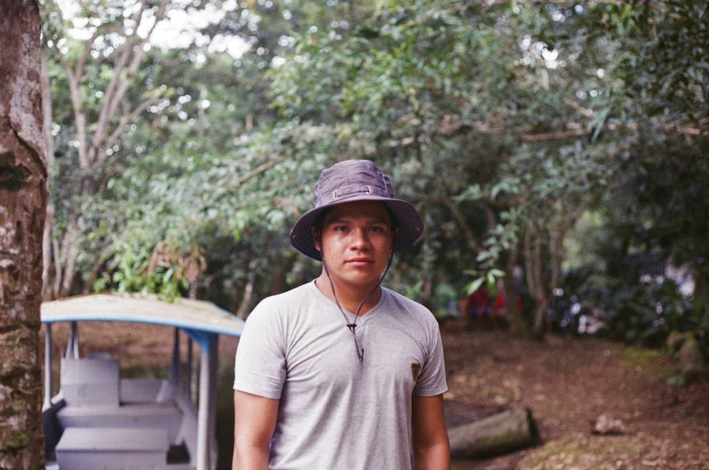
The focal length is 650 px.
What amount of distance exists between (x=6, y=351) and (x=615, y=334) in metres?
12.3

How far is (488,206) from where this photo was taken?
39.5ft

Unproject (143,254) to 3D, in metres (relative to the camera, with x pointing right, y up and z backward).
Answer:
(-2.02, -0.18, -6.27)

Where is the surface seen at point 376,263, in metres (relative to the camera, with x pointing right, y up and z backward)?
(0.07, -0.09, -2.00)

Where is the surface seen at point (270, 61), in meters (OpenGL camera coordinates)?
(-2.05, 4.23, -15.95)

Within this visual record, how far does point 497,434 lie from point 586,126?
10.8 ft

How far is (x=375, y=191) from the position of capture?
200 cm

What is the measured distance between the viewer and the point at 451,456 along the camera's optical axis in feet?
22.9

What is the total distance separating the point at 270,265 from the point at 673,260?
25.0 ft

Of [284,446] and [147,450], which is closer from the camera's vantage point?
[284,446]

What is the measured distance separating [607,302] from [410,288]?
7.22 m

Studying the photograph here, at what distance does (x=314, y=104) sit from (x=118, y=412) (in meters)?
3.70

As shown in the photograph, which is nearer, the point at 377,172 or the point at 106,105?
the point at 377,172

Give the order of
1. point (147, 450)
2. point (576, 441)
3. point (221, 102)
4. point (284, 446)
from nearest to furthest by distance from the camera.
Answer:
point (284, 446)
point (147, 450)
point (576, 441)
point (221, 102)

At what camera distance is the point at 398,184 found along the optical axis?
356 inches

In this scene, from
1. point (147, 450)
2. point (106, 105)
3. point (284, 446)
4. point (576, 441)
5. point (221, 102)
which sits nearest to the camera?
point (284, 446)

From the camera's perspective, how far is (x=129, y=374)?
11.6m

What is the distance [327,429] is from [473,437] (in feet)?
18.1

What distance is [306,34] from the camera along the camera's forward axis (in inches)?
252

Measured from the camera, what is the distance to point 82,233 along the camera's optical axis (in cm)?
1084

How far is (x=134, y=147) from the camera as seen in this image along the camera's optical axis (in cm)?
1390

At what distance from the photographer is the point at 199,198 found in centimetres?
646

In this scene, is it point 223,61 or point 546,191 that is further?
point 223,61
